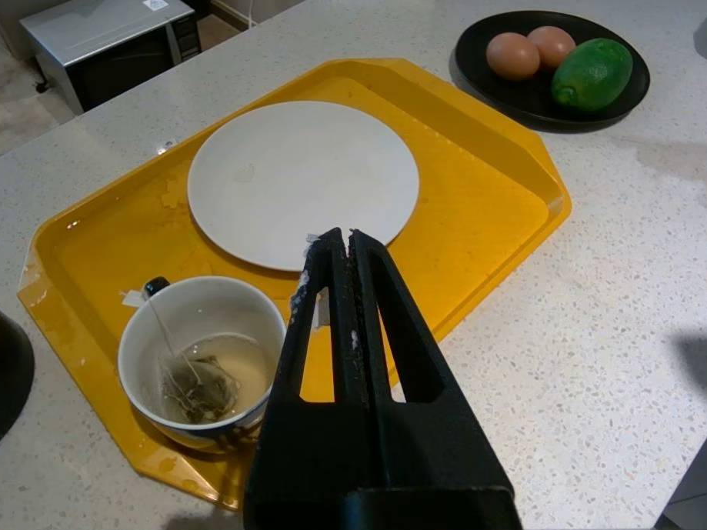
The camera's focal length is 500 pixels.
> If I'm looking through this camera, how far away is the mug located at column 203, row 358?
326 mm.
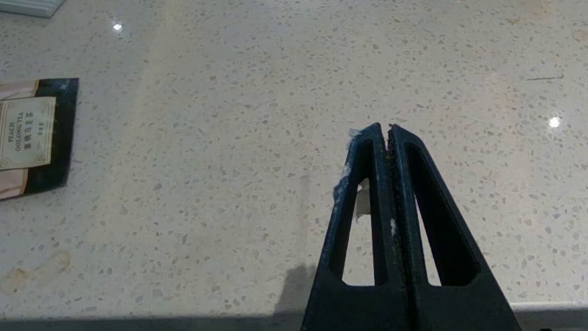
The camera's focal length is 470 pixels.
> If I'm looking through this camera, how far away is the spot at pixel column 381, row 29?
340 mm.
